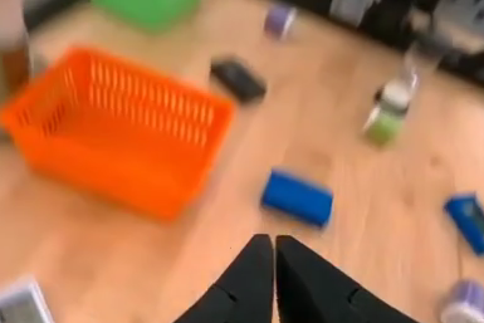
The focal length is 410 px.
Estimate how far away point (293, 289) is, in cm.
8.5
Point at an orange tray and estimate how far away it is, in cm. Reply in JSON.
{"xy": [115, 128], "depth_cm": 37.2}
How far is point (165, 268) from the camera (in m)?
0.30
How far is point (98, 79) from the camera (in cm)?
36.5
